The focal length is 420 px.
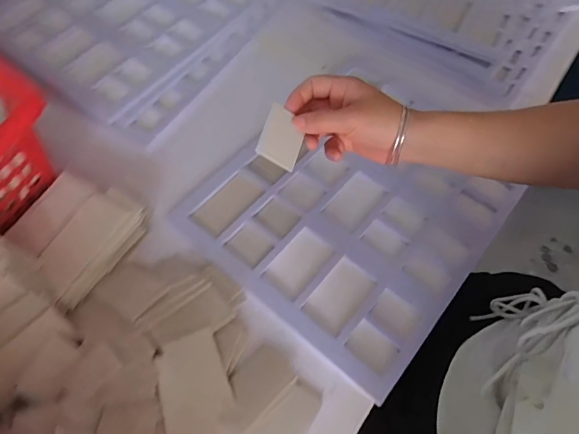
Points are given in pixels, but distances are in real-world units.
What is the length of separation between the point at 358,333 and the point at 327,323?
1.50 inches

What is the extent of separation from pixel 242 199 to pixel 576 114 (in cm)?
38.5

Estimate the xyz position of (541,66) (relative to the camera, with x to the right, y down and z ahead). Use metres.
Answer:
(0.447, -0.266, 0.737)

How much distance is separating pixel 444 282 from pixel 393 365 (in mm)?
132

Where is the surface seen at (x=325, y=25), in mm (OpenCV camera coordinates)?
(65, -339, 735)

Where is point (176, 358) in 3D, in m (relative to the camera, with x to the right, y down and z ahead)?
(-0.120, 0.151, 0.442)

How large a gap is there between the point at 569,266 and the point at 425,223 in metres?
1.019

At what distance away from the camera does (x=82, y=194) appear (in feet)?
1.697

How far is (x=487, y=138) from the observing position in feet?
1.205

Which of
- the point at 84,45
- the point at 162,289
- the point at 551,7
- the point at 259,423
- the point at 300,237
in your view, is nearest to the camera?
the point at 259,423

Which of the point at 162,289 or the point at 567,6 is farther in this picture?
the point at 567,6

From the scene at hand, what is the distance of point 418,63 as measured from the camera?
70.2 centimetres

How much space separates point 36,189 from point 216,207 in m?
0.219

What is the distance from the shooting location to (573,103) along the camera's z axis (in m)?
0.369

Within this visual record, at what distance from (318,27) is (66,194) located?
19.72 inches

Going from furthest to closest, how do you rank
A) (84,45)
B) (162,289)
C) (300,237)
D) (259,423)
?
(84,45) → (300,237) → (162,289) → (259,423)

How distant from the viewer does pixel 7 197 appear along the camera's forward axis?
47.9 cm

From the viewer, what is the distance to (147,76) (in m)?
0.668

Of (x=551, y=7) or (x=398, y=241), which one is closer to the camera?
(x=398, y=241)

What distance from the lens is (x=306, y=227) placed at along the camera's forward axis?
1.805 ft

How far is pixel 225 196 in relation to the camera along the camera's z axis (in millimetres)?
576

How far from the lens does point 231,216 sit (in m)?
0.562

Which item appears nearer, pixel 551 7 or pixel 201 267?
pixel 201 267
